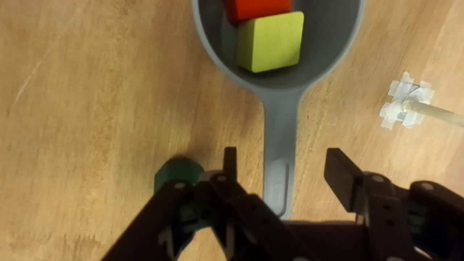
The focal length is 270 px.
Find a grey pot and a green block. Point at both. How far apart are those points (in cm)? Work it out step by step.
Grey pot: pixel (279, 85), depth: about 14.1 cm
Green block: pixel (269, 33), depth: about 14.5 cm
Offset across the image: about 2.9 cm
Depth offset = 14.5 - 14.1 = 0.4 cm
Straight-line distance = sqrt(offset across the image^2 + depth offset^2) = sqrt(2.9^2 + 0.4^2) = 2.9 cm
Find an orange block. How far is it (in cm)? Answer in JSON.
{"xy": [245, 10], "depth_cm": 14.7}
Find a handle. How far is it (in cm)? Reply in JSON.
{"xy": [281, 103], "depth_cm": 13.8}
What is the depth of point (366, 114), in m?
0.226
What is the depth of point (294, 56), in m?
0.152
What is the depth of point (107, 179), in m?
0.190
